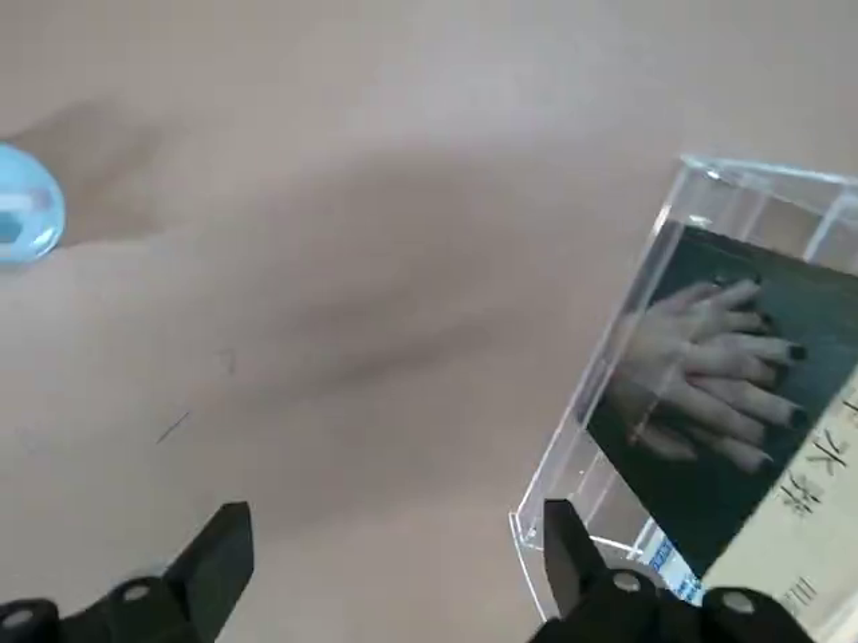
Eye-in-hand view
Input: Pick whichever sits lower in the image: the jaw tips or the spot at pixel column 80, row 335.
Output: The jaw tips.
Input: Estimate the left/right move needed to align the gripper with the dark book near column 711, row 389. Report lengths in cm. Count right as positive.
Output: 16.7
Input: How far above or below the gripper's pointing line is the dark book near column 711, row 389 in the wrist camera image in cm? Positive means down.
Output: -0.2
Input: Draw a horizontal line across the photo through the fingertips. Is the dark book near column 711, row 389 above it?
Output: Yes.
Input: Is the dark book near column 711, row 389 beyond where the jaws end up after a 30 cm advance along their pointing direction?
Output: No.
